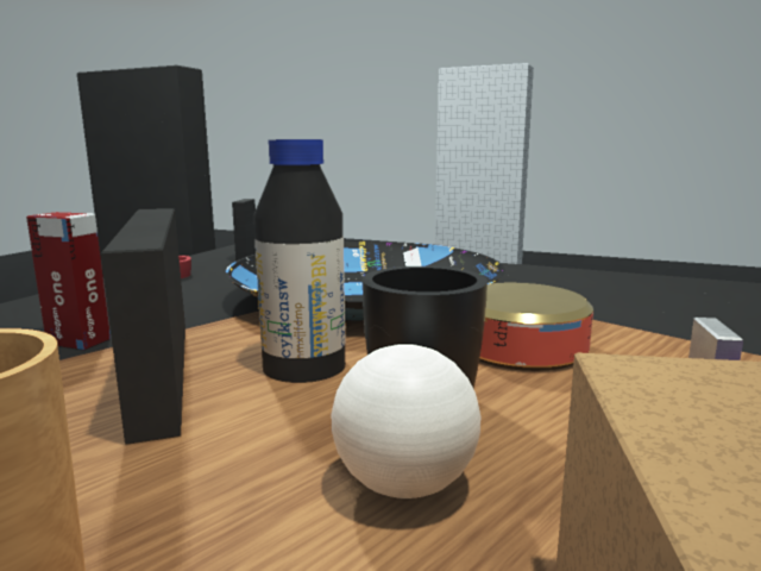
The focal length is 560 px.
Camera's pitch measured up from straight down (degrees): 76 degrees
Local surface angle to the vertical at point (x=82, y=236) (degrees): 0 degrees
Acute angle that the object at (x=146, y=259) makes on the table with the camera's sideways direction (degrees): 72 degrees
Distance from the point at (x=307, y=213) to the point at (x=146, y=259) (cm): 8.9 centimetres
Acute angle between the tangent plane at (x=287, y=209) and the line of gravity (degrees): 25 degrees
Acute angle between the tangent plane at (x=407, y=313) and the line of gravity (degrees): 1 degree
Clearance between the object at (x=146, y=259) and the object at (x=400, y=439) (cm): 8.0 centimetres
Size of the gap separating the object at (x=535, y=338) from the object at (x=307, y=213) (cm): 7.4 centimetres
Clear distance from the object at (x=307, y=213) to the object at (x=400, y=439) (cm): 8.2 centimetres
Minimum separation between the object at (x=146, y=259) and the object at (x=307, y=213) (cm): 4.5 centimetres
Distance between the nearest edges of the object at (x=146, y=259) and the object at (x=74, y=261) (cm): 2.6 centimetres
